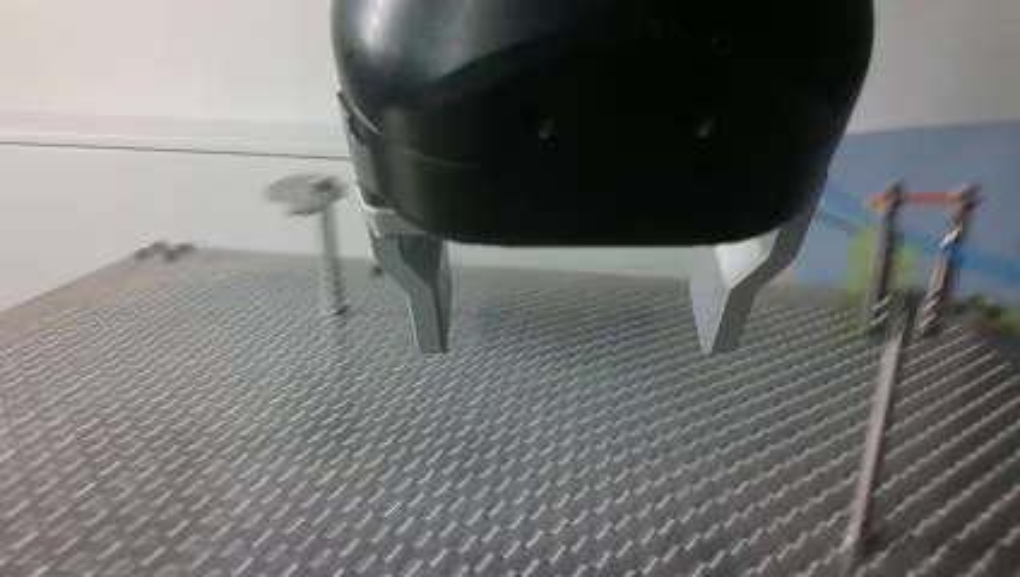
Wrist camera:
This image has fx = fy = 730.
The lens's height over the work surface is 0.213 m.
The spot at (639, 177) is 0.198 m above the work surface.
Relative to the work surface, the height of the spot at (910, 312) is 0.115 m.
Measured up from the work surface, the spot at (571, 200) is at 0.195 m.
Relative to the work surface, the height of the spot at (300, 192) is 0.108 m.
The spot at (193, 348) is 0.000 m above the work surface.
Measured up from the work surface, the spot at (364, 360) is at 0.000 m.
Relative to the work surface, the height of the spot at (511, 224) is 0.191 m.
